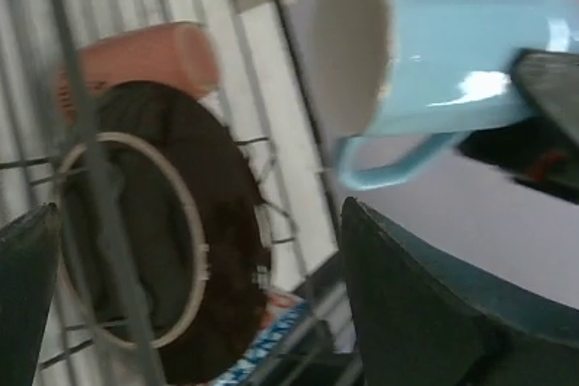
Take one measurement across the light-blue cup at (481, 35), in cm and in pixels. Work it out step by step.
Real span ≈ 12.1 cm
Edge pixels: (312, 86), (578, 6)
Span in the image = √((578 − 312)² + (86 − 6)²) = 278 px
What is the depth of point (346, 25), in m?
0.266
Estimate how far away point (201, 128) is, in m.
0.267
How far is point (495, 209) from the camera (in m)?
0.717
